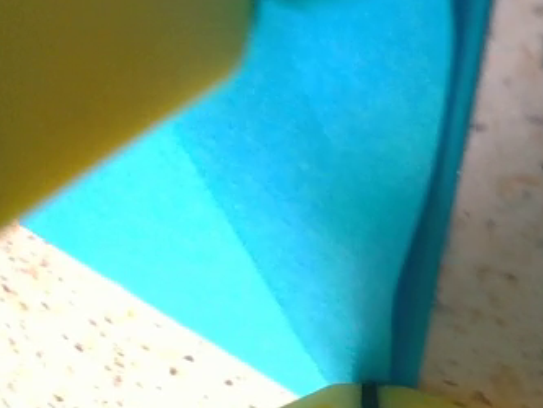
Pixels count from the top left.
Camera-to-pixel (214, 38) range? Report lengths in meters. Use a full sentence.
The camera is separated from pixel (214, 38) by 0.065 m.

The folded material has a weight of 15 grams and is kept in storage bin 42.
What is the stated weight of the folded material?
15 grams

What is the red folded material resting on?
The material is blue, not red; it rests on a speckled surface.

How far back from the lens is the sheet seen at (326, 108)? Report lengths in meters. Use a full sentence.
The distance between the lens and the sheet seen at (326, 108) is 0.077 m.

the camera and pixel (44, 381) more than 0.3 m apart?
No

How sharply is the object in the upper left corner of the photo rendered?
It is noticeably blurred and out of focus.

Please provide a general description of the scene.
A bright blue, folded piece of thin material lies on a pale surface with brown speckles. A blurred yellow object covers the upper left corner, and a yellowish shape with a dark line through it is visible at the bottom edge.

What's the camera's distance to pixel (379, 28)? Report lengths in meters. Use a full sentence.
The camera sees pixel (379, 28) at a depth of 0.068 m.

